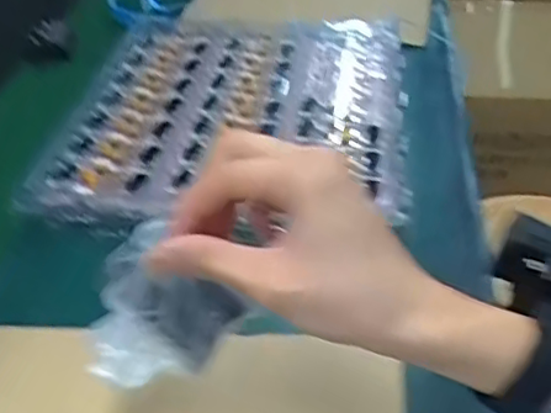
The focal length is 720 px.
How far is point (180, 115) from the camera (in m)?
0.652
